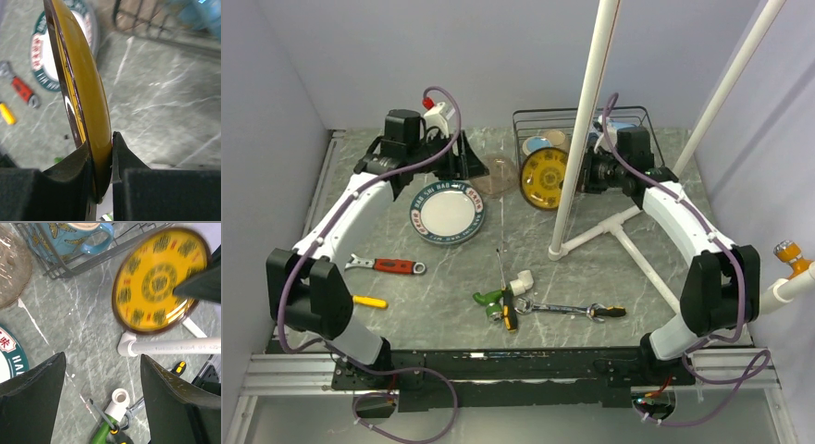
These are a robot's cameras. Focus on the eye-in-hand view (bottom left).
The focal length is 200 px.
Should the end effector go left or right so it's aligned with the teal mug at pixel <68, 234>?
Left, judging by the image.
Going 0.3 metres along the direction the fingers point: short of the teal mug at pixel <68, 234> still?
No.
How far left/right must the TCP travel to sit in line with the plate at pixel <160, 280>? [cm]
Probably 7.1 centimetres to the right.
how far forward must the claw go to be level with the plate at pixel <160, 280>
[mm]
Something like 145 millimetres.
